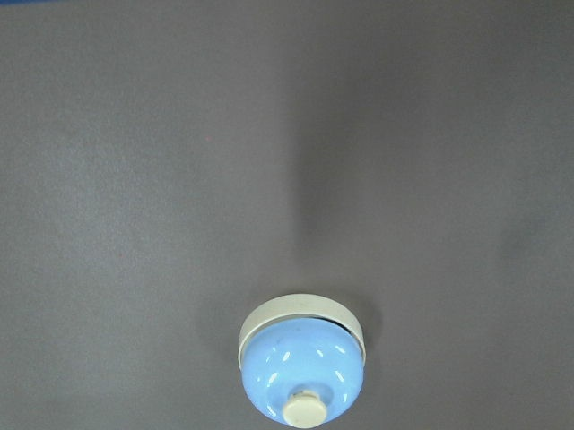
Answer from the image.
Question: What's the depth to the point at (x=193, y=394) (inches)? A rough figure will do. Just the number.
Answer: 9

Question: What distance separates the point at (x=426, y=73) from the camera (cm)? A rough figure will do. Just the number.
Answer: 16

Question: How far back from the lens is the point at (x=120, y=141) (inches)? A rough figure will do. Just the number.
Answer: 7

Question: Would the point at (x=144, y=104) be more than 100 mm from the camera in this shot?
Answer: yes

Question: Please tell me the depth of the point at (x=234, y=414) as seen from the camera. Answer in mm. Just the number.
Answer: 241

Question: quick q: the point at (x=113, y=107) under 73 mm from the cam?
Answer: no

